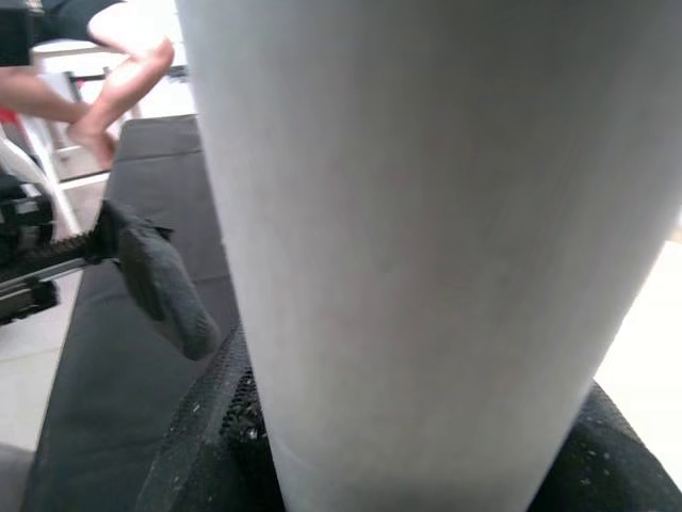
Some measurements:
Q: I need the actual distance from the leg seen at (427, 214) to the spot at pixel (29, 180), not the on-screen one. (in centimeters) Number only.
A: 18.7
Q: Please estimate how far the spot at pixel (260, 474) lies from the spot at pixel (374, 201). (in centimeters) Number only.
A: 4.5
Q: how far is the spot at pixel (475, 347) from the spot at pixel (453, 203) in real life
(in centimeters) Number only.
A: 1.9
Q: What's the depth to the leg seen at (427, 214)? (in centimeters) Number only.
A: 4.5
Q: Tell me the distance between the camera and the spot at pixel (318, 31). (in centimeters) Number only.
A: 3.9
Q: please estimate depth for the spot at pixel (260, 474)
(in centimeters) Number only.
A: 6.4
